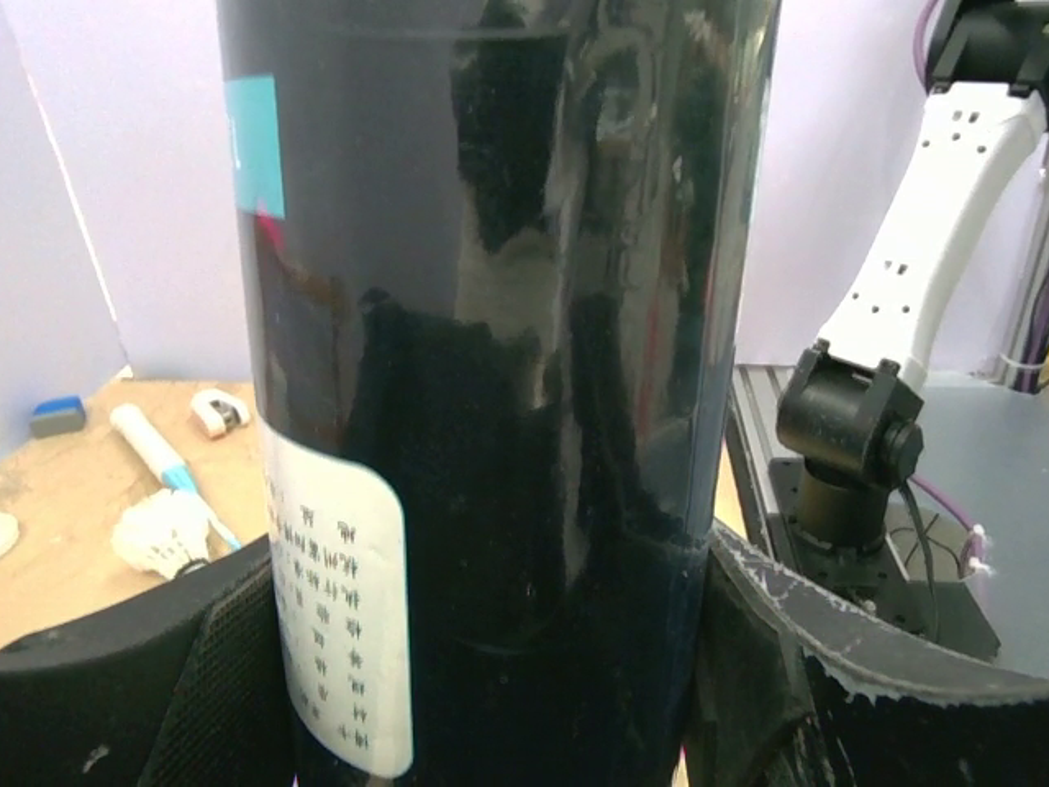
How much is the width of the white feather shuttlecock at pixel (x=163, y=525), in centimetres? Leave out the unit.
6
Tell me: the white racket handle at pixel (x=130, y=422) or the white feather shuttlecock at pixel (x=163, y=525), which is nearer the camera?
white feather shuttlecock
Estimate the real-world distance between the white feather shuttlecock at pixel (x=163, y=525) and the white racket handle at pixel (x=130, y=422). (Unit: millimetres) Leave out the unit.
238
